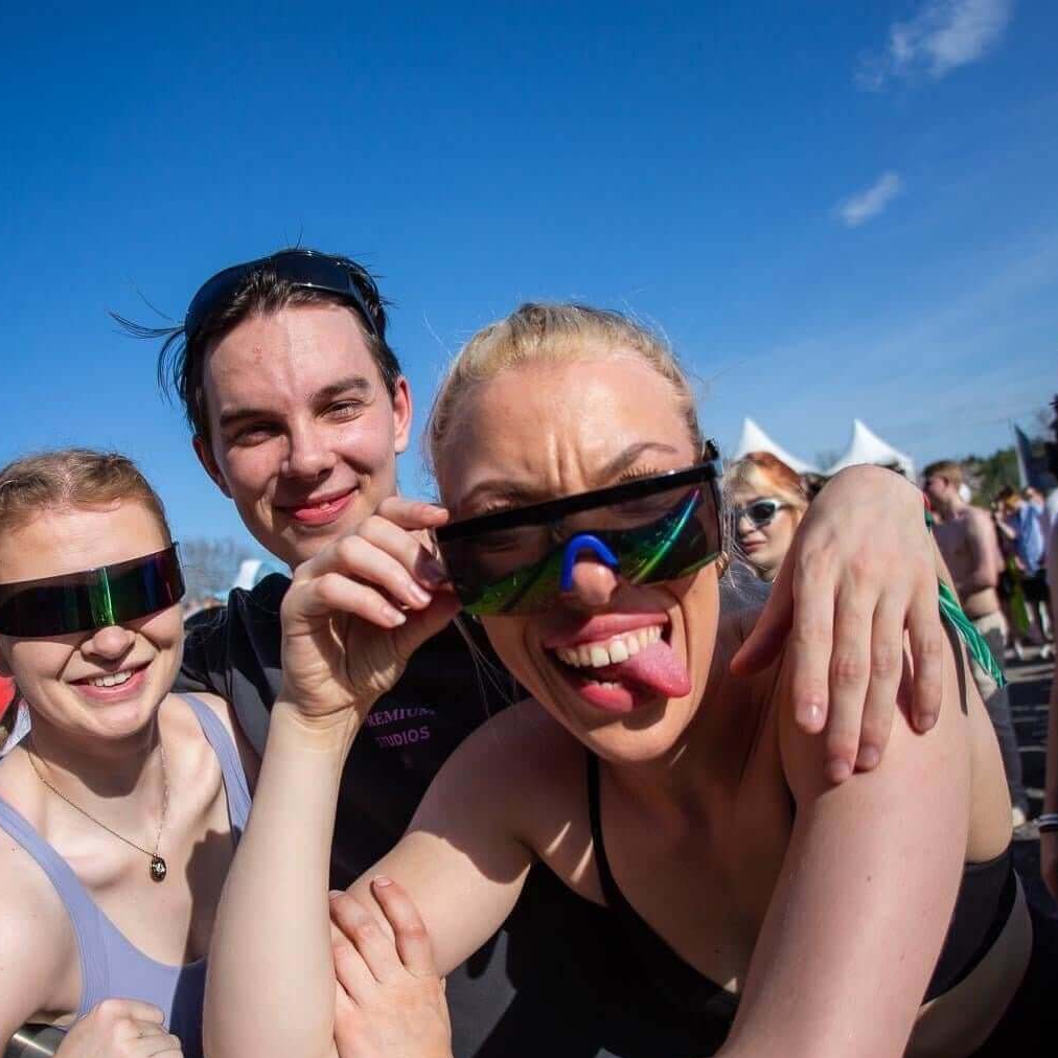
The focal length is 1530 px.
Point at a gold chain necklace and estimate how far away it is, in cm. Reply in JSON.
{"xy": [164, 810], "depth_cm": 129.1}
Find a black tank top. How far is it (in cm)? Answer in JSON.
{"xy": [719, 1002], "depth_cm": 99.7}
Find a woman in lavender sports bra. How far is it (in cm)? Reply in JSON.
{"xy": [60, 856], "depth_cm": 117.7}
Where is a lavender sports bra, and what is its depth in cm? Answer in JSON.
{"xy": [101, 932], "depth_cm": 116.5}
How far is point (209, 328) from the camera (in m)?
1.39
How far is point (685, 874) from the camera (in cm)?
101.8
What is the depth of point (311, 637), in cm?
98.1
